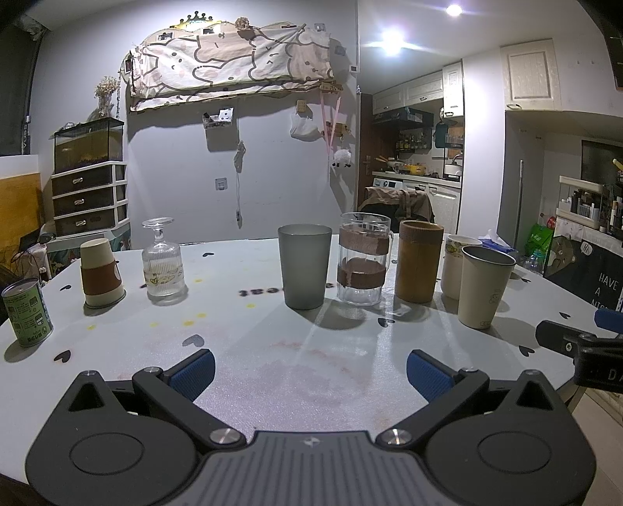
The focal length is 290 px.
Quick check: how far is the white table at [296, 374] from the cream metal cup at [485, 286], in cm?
26.4
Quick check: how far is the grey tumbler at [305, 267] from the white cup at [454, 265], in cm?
24.1
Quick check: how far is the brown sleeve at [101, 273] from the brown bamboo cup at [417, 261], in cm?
50.4
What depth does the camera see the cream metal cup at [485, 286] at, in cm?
33.4
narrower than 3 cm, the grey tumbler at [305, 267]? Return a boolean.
false
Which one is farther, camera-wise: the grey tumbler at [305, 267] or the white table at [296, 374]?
grey tumbler
